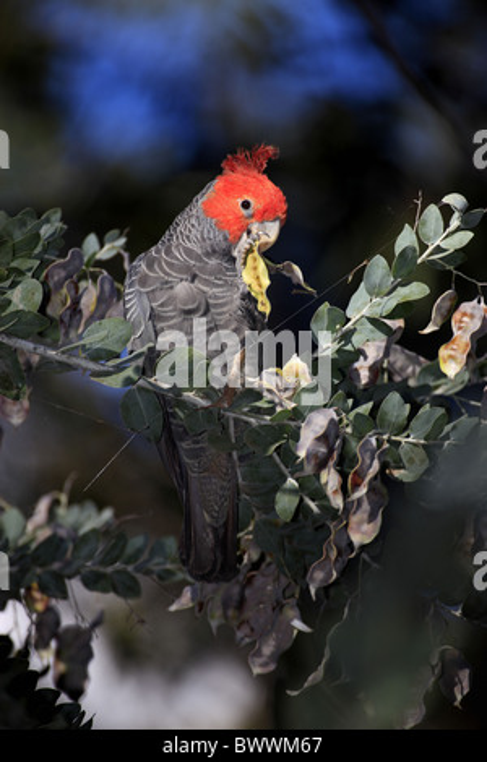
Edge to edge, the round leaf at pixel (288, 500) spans 1.6cm.
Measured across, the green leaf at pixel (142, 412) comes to 2.9cm.
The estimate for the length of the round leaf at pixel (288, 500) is 3.1cm.
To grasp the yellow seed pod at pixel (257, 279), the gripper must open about 2.1cm.
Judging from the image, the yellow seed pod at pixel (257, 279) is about 5.8cm long.
